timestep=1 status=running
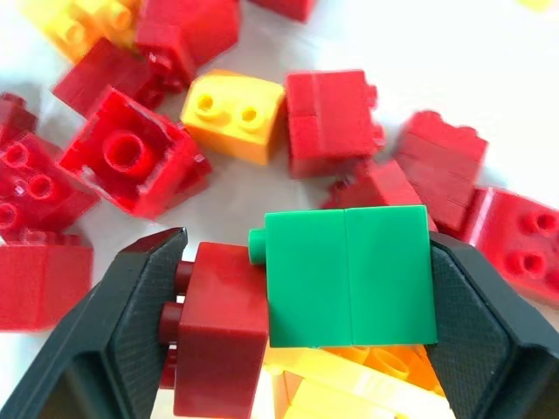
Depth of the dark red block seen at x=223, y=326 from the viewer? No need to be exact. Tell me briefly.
Close to 0.07 m.

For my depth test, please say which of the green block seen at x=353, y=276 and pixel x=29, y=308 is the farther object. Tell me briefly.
Pixel x=29, y=308, by depth.

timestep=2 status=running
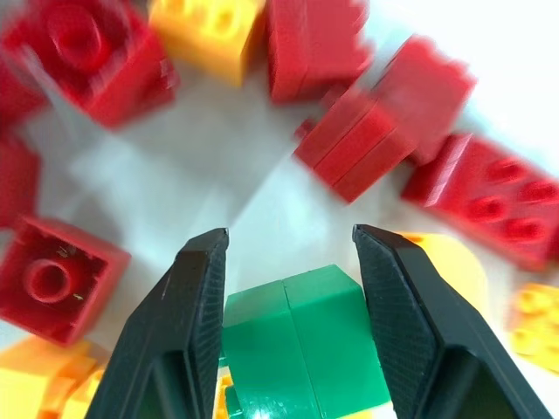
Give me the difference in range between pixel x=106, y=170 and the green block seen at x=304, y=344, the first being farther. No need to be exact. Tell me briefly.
Pixel x=106, y=170 is farther by 0.04 m.

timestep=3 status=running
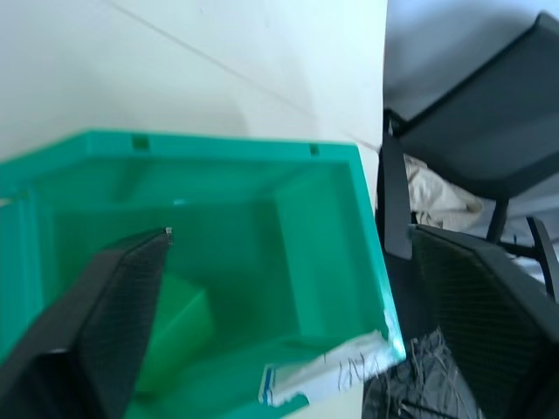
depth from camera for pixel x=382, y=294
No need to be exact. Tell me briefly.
Around 0.21 m.

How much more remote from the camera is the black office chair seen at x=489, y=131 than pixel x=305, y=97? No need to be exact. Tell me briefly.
That's about 0.47 m.

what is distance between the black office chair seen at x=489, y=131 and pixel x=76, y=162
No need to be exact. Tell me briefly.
My estimate is 0.91 m.

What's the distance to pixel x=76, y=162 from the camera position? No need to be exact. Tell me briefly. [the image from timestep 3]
Somewhere near 0.13 m.

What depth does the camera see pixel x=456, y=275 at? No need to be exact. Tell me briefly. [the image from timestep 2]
About 0.11 m.

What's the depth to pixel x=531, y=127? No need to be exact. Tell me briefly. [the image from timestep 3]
Approximately 0.79 m.

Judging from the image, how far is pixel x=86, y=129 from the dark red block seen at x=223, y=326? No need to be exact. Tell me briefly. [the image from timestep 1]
0.08 m

